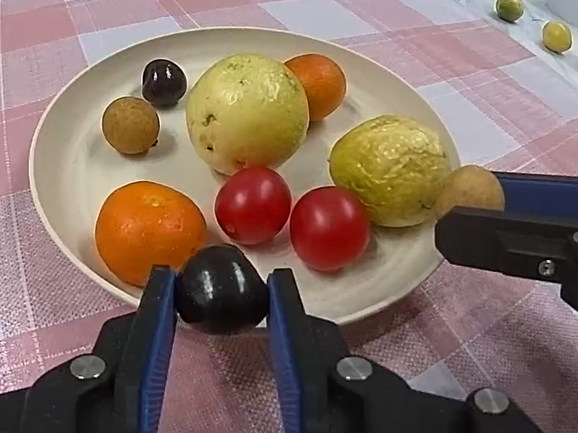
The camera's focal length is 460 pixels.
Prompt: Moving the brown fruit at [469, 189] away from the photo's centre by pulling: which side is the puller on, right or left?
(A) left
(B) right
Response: B

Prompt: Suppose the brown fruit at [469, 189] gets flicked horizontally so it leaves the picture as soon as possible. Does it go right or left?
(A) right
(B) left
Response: A

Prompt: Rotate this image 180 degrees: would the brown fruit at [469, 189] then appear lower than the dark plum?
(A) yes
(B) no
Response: A

